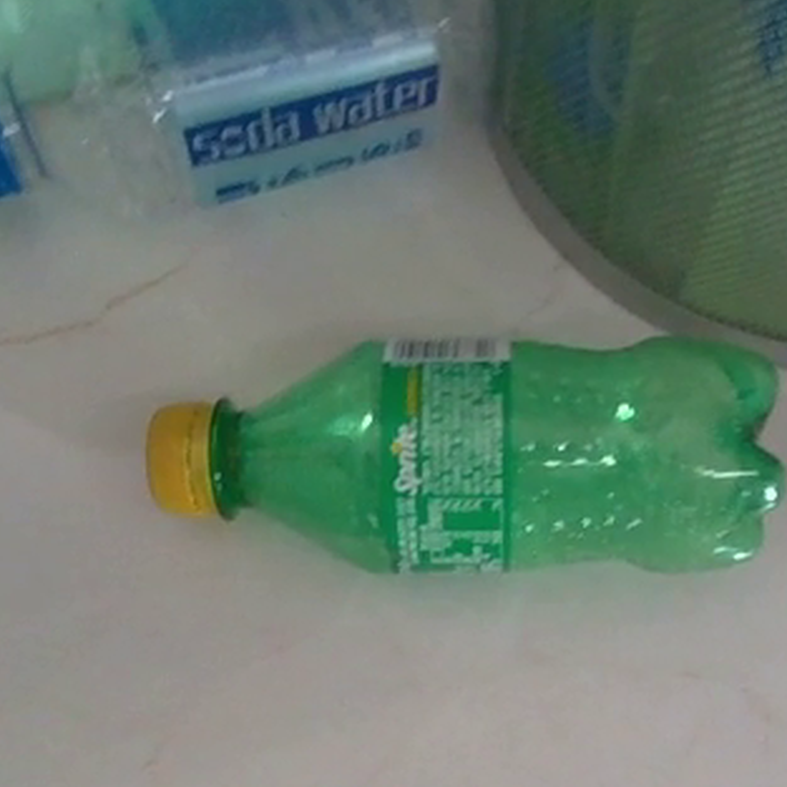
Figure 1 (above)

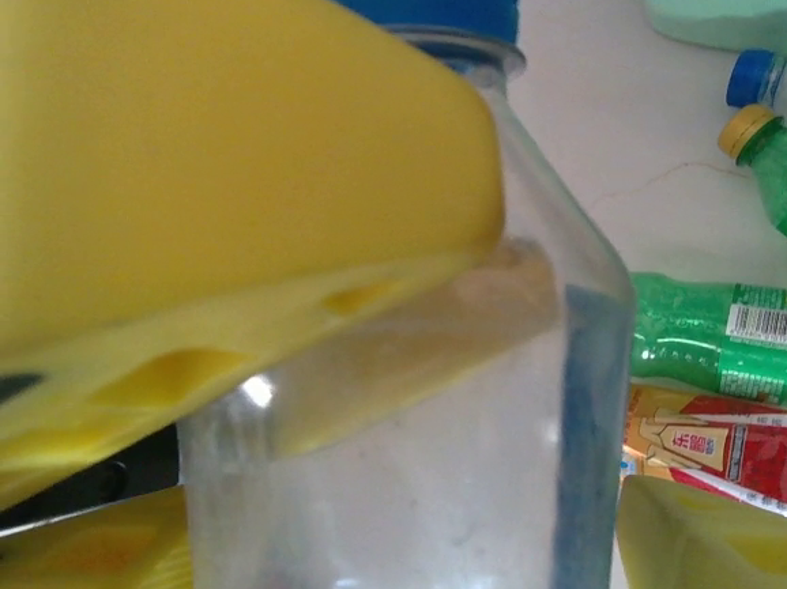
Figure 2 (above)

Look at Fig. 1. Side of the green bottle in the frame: right.
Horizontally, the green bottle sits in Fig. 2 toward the right.
